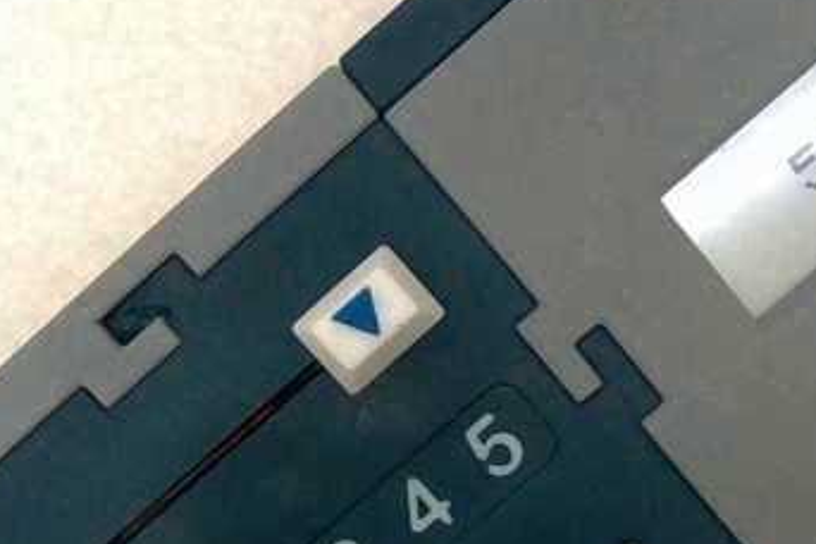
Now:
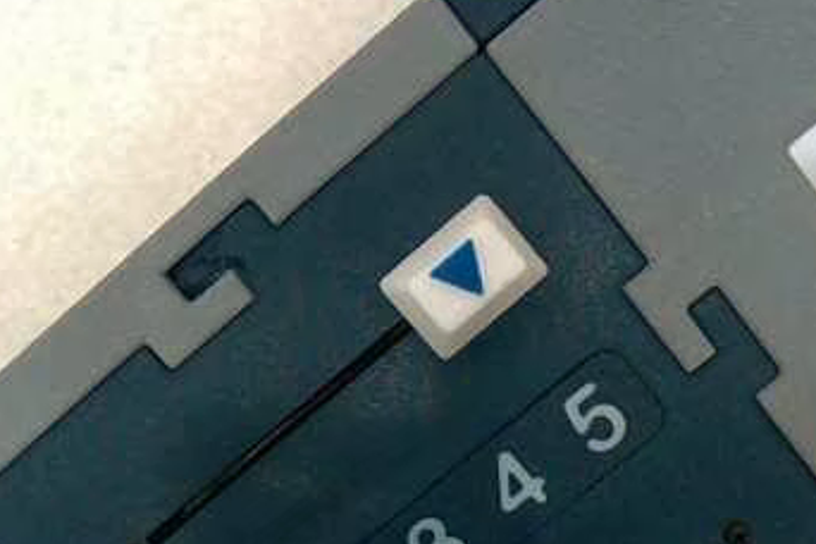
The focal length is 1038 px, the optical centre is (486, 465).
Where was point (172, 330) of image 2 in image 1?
[107, 372]
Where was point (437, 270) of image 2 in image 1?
[339, 314]
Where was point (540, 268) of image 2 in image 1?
[435, 311]
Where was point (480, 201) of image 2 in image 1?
[381, 252]
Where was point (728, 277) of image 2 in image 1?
[612, 316]
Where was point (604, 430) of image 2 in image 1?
[503, 457]
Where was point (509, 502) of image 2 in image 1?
[418, 524]
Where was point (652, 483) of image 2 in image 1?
[550, 504]
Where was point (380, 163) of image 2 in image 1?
[292, 219]
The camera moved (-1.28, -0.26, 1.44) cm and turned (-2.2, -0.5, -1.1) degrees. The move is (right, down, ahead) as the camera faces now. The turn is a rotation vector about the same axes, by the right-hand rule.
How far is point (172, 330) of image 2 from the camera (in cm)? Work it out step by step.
In image 1: (107, 372)
Lens distortion: small
With the camera's turn undone = (107, 372) rotated by (2.2, 0.5, 1.1) degrees = (118, 325)
Parallax in x = 118 - 172 = -54 px
Pixels from centre = 118 - 486 = -368 px
Depth = (focal length · move right - pixels from centre · move ahead) / parallax = (1038 · (-1.28) - (-368) · 1.44) / (-54) = (-1328.64 - (-529.92)) / (-54) = -798.72 / (-54) = 14.8 cm
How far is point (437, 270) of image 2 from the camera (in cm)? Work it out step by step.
In image 1: (339, 314)
Lens distortion: small
With the camera's turn undone = (339, 314) rotated by (2.2, 0.5, 1.1) degrees = (351, 271)
Parallax in x = 351 - 437 = -86 px
Pixels from centre = 351 - 486 = -135 px
Depth = (focal length · move right - pixels from centre · move ahead) / parallax = (1038 · (-1.28) - (-135) · 1.44) / (-86) = (-1328.64 - (-194.4)) / (-86) = -1134.24 / (-86) = 13.2 cm
